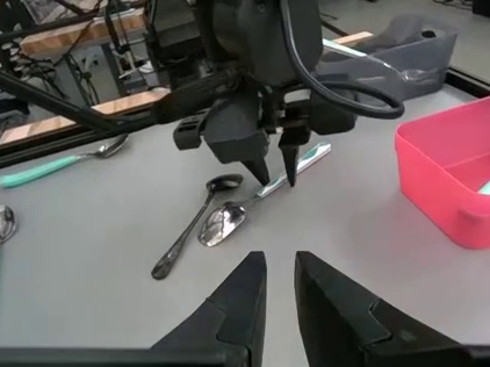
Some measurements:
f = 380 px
distance from camera to the pink bin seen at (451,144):
383 mm
sideways offset of the pink bin from fingertips:
193 mm to the right
